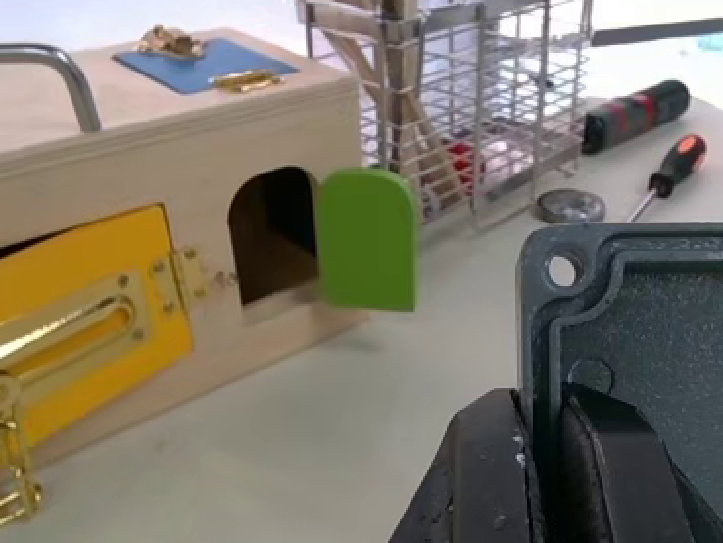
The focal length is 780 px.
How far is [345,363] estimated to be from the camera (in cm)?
39.2

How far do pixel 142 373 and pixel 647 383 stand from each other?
10.72 inches

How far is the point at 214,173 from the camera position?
0.335 meters

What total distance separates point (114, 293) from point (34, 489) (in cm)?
8.5

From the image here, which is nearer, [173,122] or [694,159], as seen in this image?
[173,122]

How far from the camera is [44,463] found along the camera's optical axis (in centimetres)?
33.7

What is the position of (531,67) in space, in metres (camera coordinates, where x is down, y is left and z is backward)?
(-0.133, -0.112, -0.509)

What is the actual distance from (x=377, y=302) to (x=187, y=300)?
0.287 ft

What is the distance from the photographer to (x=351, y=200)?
35.5 centimetres

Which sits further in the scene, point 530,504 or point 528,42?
point 528,42

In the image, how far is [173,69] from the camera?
0.360m

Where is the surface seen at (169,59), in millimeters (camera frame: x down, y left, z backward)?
(-94, 84, -370)

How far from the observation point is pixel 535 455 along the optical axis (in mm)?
91

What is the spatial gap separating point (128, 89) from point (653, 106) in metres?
0.459

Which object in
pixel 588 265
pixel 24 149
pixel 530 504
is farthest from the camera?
pixel 24 149

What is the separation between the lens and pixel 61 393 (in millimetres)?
313

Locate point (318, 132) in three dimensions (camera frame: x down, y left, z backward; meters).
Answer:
(-0.061, 0.018, -0.357)

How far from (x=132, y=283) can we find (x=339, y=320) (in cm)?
11.6

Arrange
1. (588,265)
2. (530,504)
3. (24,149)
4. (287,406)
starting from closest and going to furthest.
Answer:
(530,504) → (588,265) → (24,149) → (287,406)

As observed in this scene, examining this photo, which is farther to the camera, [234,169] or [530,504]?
[234,169]

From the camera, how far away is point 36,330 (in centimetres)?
30.3

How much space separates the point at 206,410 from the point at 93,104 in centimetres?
14.4

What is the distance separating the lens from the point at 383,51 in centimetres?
41.4
